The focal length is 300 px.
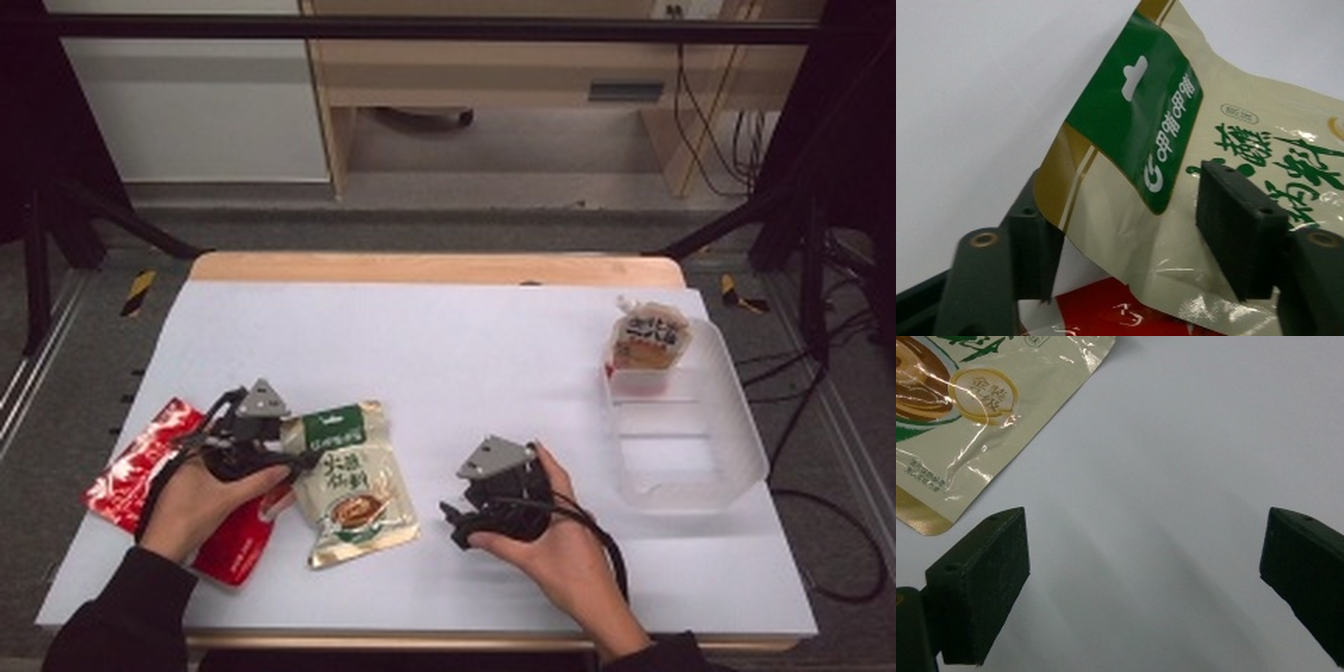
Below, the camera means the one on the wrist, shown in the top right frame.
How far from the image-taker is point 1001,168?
13.8 centimetres

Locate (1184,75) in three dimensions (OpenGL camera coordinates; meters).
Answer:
(0.029, 0.041, -0.137)

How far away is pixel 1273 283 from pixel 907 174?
15.1 centimetres

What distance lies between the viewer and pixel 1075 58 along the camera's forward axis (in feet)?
0.546

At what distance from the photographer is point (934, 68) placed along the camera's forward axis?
0.161 meters

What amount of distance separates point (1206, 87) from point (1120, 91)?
61 millimetres

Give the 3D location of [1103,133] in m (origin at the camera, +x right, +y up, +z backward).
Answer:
(-0.005, 0.011, -0.094)

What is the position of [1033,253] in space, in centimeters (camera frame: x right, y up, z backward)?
(-2.0, -2.0, -7.0)

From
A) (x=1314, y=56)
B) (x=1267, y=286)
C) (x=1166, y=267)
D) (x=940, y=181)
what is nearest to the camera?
(x=1267, y=286)

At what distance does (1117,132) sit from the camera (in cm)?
9.8

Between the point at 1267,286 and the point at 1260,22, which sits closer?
the point at 1267,286

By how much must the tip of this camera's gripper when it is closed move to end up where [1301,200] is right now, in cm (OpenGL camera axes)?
(6.5, -0.5, -0.3)

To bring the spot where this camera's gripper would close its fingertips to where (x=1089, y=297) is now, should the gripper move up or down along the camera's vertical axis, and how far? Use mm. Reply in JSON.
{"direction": "down", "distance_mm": 36}

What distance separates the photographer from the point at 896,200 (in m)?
0.131

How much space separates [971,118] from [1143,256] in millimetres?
112

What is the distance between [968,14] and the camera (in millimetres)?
179

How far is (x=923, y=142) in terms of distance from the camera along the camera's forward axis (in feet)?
0.469

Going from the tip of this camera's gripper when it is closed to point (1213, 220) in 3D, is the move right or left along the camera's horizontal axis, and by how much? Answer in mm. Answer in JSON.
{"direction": "right", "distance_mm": 23}

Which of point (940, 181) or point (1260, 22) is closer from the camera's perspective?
point (940, 181)

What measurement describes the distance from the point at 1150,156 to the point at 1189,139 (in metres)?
0.029

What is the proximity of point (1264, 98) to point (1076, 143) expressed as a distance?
10.7 centimetres

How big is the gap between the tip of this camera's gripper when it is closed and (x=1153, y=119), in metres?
0.027

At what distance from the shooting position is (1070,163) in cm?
8.2

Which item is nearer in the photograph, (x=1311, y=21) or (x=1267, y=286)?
(x=1267, y=286)

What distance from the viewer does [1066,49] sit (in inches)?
6.64

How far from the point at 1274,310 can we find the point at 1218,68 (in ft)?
0.375

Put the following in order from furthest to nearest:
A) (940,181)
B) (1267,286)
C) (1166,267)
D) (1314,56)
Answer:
1. (1314,56)
2. (940,181)
3. (1166,267)
4. (1267,286)
